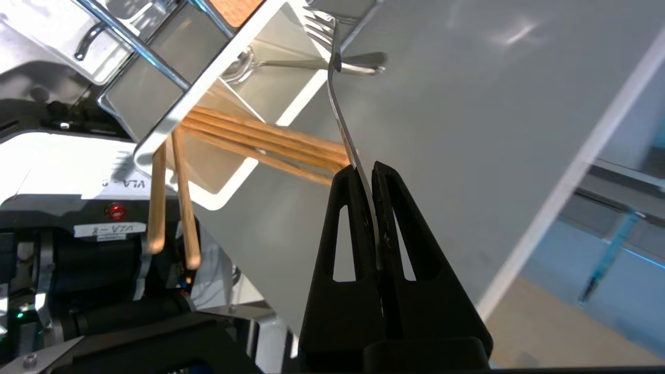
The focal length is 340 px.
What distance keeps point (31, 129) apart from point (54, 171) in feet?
0.20

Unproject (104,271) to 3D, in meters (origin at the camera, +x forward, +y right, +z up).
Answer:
(0.601, -0.407, -0.141)

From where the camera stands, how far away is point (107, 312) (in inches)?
17.49

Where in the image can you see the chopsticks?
[270,145]

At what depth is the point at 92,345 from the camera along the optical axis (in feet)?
1.19

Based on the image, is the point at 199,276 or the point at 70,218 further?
the point at 199,276

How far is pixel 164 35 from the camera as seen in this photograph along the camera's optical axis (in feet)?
1.49

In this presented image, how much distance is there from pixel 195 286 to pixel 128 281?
12.1 cm

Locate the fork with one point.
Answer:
(347,134)

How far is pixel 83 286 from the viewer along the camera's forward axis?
589 mm

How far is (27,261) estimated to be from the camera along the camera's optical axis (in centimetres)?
53.5

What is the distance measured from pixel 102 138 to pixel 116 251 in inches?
8.87

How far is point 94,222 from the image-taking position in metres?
0.52

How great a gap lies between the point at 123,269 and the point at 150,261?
0.162 feet

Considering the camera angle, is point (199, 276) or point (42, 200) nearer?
point (42, 200)

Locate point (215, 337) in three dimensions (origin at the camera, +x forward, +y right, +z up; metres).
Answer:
(0.408, -0.140, -0.176)

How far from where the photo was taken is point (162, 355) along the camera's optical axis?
0.36m

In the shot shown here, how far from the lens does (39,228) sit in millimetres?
524
